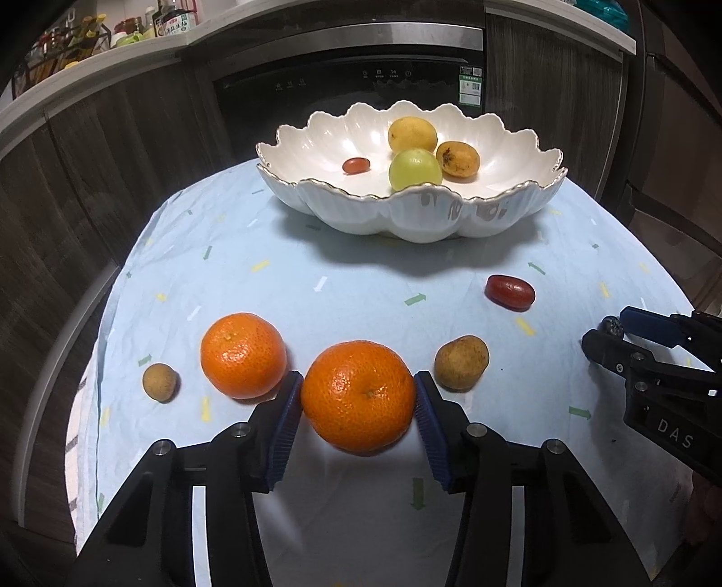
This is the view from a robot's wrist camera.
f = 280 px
**Question:** How much is the width of the orange at pixel <357, 392>? Round it.
**Answer:** Around 0.04m across.

**Question:** What's the depth to the small tan fruit at pixel <460, 160>? Round it.
**Answer:** Looks like 0.23m.

**Question:** what is distance between the green fruit at pixel <414, 165> and the orange at pixel <357, 392>
Round it.
**Answer:** I'd say 0.19m.

